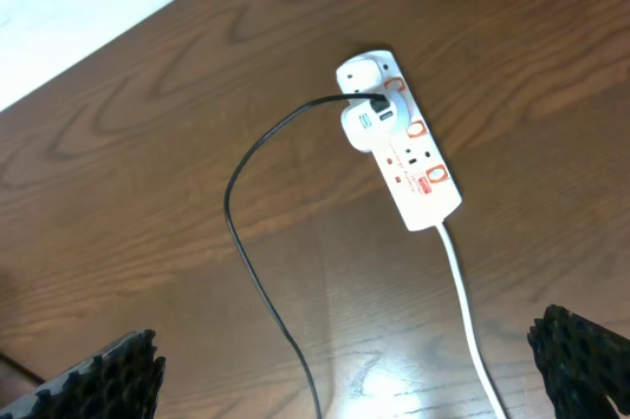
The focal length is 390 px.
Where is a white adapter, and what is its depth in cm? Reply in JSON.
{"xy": [385, 128], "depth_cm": 38.8}
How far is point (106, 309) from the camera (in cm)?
54.0
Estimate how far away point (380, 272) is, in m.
0.444
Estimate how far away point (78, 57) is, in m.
0.554
